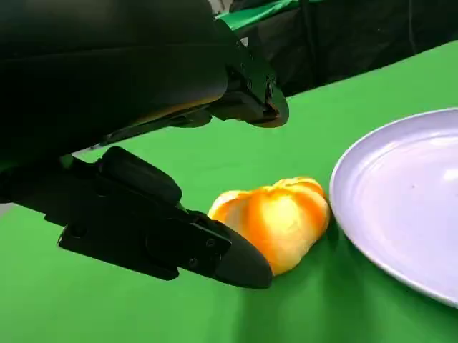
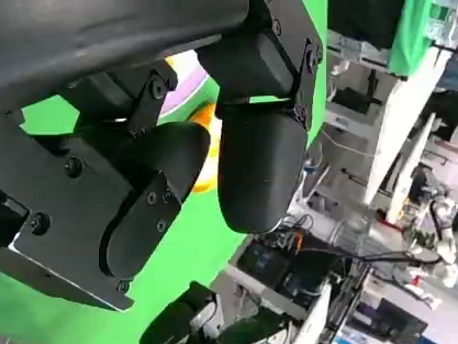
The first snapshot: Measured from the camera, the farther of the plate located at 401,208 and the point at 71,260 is the point at 71,260.
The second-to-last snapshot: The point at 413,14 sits 66 cm from the camera.
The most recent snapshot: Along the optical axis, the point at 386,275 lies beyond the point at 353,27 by 177 cm.
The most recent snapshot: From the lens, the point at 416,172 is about 286 cm away.
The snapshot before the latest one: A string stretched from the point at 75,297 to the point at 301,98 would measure 40 cm.
